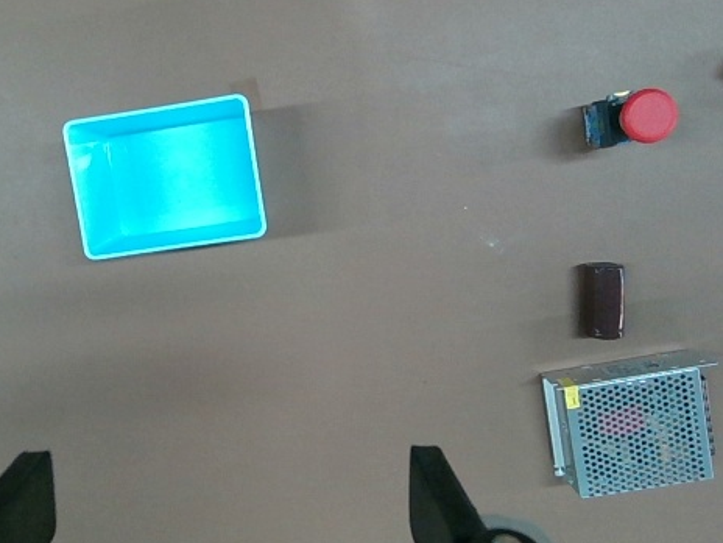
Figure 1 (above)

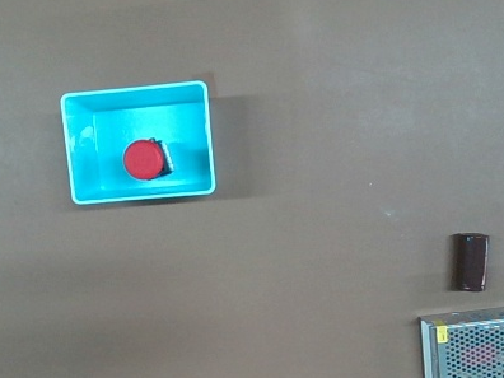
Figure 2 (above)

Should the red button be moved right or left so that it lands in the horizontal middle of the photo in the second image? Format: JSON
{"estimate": "right"}
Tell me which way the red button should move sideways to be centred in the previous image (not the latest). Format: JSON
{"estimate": "left"}
